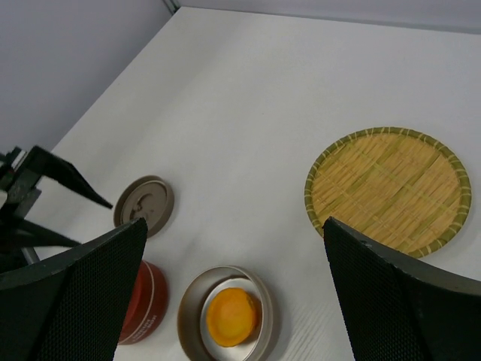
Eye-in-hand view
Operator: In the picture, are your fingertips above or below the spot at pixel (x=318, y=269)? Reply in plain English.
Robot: The fingertips appear above the spot at pixel (x=318, y=269) in the picture.
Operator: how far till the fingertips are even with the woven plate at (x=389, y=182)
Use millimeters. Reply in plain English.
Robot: The axial distance from the jaws to the woven plate at (x=389, y=182) is 150 millimeters.
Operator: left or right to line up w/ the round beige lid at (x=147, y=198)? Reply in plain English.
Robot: To center on the round beige lid at (x=147, y=198), the arm must translate left.
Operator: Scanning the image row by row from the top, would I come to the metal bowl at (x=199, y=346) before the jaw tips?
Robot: No.
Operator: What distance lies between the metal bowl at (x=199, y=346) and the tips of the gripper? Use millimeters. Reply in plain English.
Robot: From the fingertips, the distance to the metal bowl at (x=199, y=346) comes to 270 millimeters.
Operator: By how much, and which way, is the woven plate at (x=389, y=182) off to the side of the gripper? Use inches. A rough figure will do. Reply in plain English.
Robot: Compared with the fingertips, the woven plate at (x=389, y=182) sits off to the side by 7 inches right.
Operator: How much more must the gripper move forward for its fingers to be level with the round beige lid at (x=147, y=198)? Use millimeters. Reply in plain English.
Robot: Looking down the gripper's axis, the fingertips are behind the round beige lid at (x=147, y=198) by 235 millimeters.
